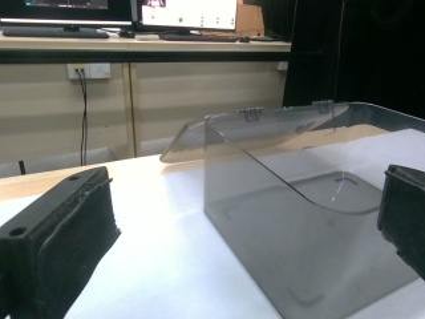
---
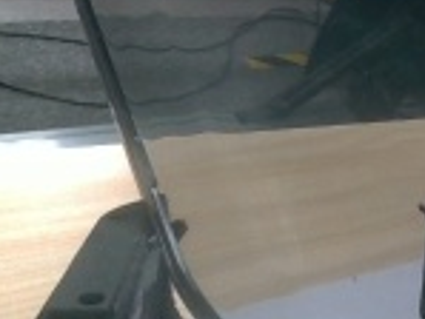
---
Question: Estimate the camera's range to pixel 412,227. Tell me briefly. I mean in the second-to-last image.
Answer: Relative to the camera, pixel 412,227 sits at a depth of 0.08 m.

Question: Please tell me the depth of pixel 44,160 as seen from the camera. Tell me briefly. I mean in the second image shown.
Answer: Seen from the camera, pixel 44,160 lies at a depth of 0.26 m.

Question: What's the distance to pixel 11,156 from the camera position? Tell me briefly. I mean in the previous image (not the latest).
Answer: Pixel 11,156 is at a depth of 1.26 m.

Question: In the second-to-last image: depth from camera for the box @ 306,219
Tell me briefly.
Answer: The depth of the box @ 306,219 is 0.16 m.

